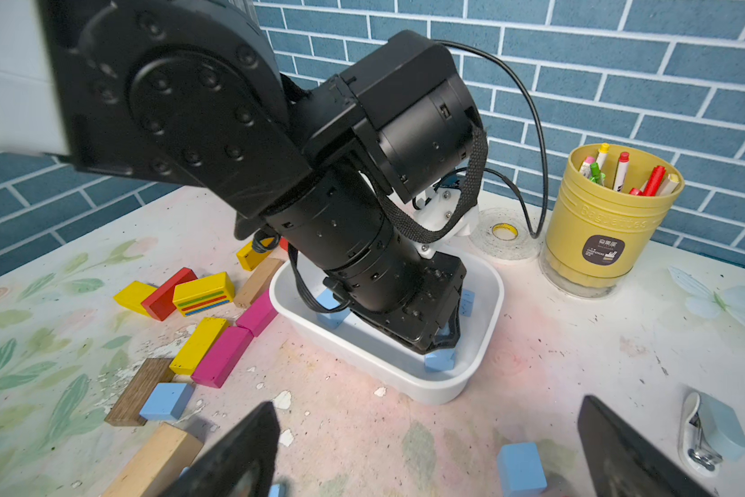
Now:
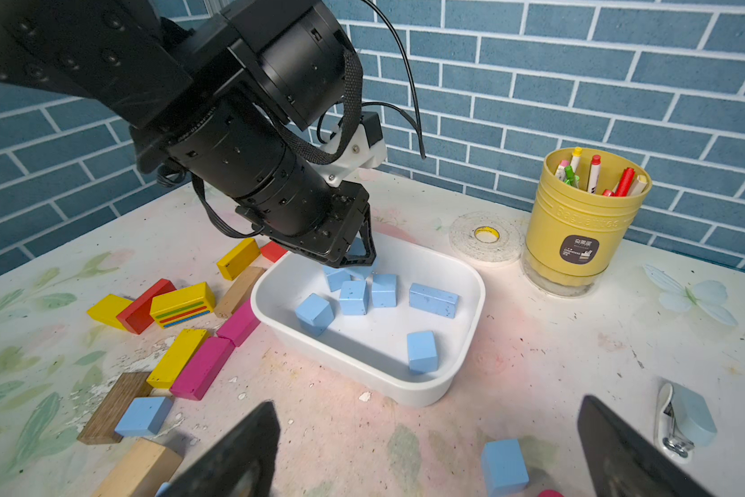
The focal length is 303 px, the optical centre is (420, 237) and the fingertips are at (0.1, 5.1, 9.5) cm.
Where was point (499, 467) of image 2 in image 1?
[517, 470]
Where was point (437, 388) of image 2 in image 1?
[453, 387]
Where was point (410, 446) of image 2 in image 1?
[425, 444]
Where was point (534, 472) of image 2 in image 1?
[552, 477]
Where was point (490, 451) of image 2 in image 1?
[507, 453]
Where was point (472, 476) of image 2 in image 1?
[488, 477]
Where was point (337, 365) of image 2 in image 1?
[353, 359]
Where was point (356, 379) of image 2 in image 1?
[371, 374]
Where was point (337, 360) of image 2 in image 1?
[353, 355]
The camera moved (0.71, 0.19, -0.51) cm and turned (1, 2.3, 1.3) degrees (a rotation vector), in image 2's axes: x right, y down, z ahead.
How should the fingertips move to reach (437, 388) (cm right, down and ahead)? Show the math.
Same point in image 1: (453, 387)
Lens distortion: small
Corrected for the turn = (453, 387) rotated by (-1, -2.3, -1.3) degrees = (444, 392)
Disparity in x = 444 − 437 = 7 px, too small to triangulate
Depth ≈ 27.1 cm
Right of the camera ≈ 1.5 cm
Down from the camera ≈ 12.5 cm
From the fingertips = (right, down, depth) − fingertips = (1.5, 12.5, 27.1) − (0.1, 5.1, 9.5) = (1.4, 7.4, 17.6) cm
Between the fingers? no
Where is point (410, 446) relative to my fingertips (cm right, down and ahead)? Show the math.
Same point in image 1: (425, 444)
Lens distortion: small
Corrected for the turn = (425, 444) rotated by (-1, -2.3, -1.3) degrees = (418, 452)
Disparity in x = 418 − 410 = 8 px, too small to triangulate
Depth ≈ 28.9 cm
Right of the camera ≈ -1.0 cm
Down from the camera ≈ 18.6 cm
From the fingertips = (right, down, depth) − fingertips = (-1.0, 18.6, 28.9) − (0.1, 5.1, 9.5) = (-1.1, 13.5, 19.4) cm
Between the fingers? no
